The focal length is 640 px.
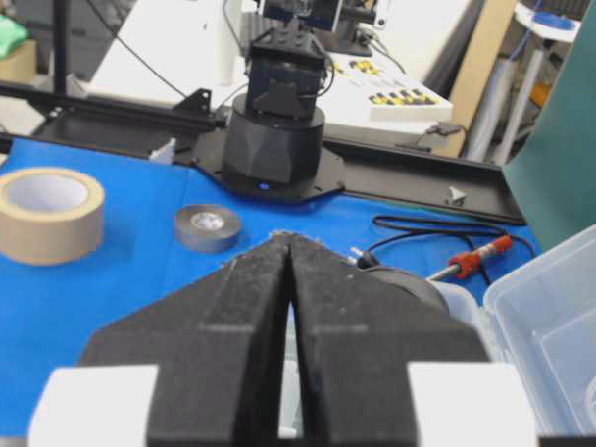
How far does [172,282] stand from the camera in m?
0.603

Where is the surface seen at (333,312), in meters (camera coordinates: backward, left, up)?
(-0.098, -0.005, -0.014)

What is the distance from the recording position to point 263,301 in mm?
101

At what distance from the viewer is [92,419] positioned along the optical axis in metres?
0.074

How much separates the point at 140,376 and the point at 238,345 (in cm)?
1.3

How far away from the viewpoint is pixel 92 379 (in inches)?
3.07

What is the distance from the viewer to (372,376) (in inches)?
3.13

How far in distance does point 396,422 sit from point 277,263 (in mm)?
52

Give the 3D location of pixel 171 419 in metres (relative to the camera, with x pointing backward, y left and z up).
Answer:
(-0.077, 0.015, -0.024)

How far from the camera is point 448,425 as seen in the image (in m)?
0.078

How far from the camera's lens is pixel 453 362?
0.267ft

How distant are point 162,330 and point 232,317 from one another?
1.2 cm

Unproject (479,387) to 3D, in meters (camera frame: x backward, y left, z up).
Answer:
(-0.079, -0.023, -0.021)

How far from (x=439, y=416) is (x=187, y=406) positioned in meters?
0.031

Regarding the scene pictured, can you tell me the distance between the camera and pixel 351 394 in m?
0.078

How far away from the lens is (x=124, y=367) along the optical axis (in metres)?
0.078

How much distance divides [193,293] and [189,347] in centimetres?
2.1
